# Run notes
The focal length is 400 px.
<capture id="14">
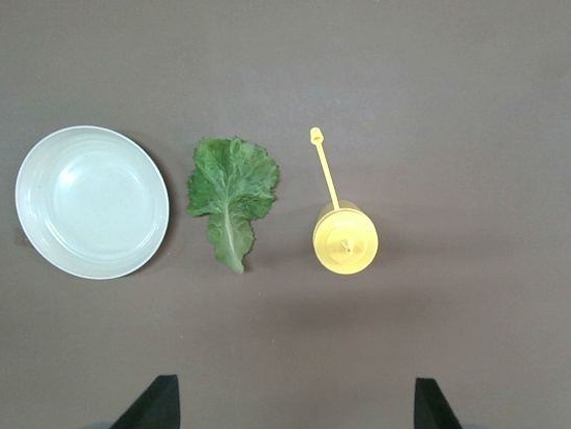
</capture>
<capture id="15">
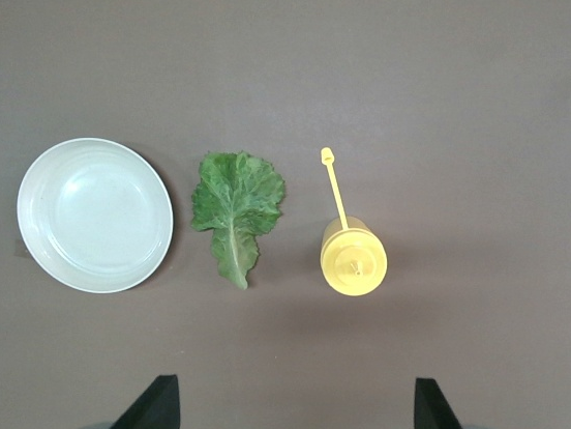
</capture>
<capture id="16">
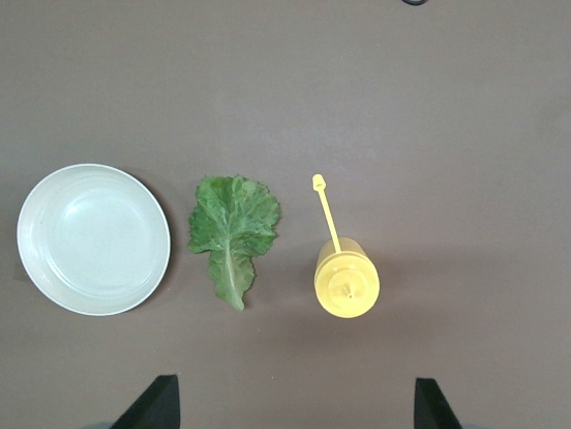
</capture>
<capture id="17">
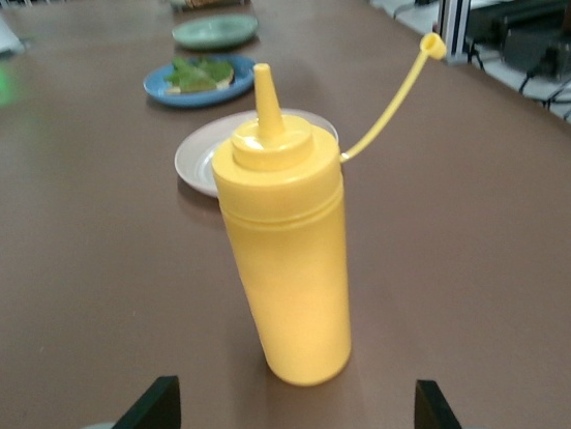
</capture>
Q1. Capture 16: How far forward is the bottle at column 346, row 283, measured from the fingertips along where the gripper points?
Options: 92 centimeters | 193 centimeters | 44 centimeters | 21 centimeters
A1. 21 centimeters

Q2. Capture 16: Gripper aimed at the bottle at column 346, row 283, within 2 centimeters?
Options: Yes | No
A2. No

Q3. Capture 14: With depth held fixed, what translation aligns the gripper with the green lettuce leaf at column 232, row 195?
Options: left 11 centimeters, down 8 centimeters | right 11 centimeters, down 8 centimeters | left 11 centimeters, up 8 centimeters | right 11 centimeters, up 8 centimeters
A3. left 11 centimeters, up 8 centimeters

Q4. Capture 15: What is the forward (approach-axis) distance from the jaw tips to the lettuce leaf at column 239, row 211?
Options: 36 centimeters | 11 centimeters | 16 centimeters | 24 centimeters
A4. 36 centimeters

